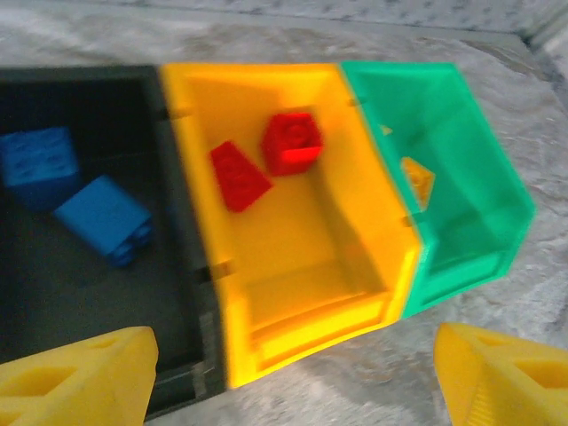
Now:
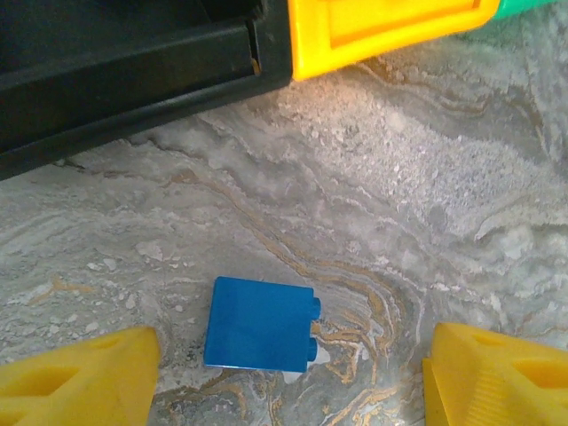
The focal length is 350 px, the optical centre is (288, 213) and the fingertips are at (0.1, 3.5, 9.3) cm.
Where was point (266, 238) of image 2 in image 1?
out of view
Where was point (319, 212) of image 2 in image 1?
out of view
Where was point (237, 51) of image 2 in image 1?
[183, 386]
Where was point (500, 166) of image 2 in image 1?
out of view
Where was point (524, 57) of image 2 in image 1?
[432, 324]
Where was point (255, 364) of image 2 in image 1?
out of view
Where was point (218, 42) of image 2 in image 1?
[170, 383]
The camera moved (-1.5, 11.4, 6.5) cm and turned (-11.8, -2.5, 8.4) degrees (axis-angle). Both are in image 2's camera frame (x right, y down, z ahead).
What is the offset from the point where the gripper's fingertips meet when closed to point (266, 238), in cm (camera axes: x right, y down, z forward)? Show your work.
Same point in image 1: out of view, so can't triangulate
Estimated depth ≈ 15.4 cm
Right of the camera = (x − centre x) × depth / focal length = (266 − 288) × 15.4 / 350 = -1.0 cm
Down from the camera = (y − centre y) × depth / focal length = (238 − 213) × 15.4 / 350 = 1.1 cm
From the fingertips = (right, down, depth) − fingertips = (-1.0, 1.1, 15.4) − (0.1, 3.5, 9.3) = (-1.1, -2.4, 6.1) cm
Between the fingers? no
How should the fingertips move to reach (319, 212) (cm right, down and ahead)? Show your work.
Same point in image 1: out of view, so can't triangulate
Estimated depth ≈ 16.3 cm
Right of the camera = (x − centre x) × depth / focal length = (319 − 288) × 16.3 / 350 = 1.4 cm
Down from the camera = (y − centre y) × depth / focal length = (212 − 213) × 16.3 / 350 = 0.0 cm
From the fingertips = (right, down, depth) − fingertips = (1.4, 0.0, 16.3) − (0.1, 3.5, 9.3) = (1.3, -3.5, 7.0) cm
Between the fingers? no
